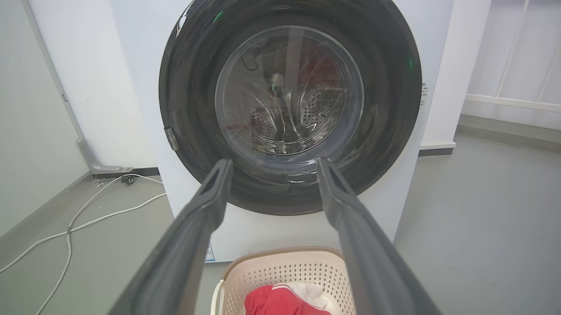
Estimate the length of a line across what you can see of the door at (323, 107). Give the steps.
Physical size ≈ 48.5 cm
Endpoints: (160, 107), (418, 107)
Size in the image = 418 − 160 = 258 px
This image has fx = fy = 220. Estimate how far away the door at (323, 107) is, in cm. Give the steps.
Depth = focal length × physical size ÷ size in the image = 220 × 48.5 ÷ 258 = 41.4 cm
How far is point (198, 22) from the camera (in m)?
0.339
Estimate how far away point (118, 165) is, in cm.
112.6
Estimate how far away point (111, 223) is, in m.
0.851
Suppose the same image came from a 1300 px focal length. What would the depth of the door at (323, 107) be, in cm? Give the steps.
Depth = focal length × physical size ÷ size in the image = 1300 × 48.5 ÷ 258 = 244.4 cm
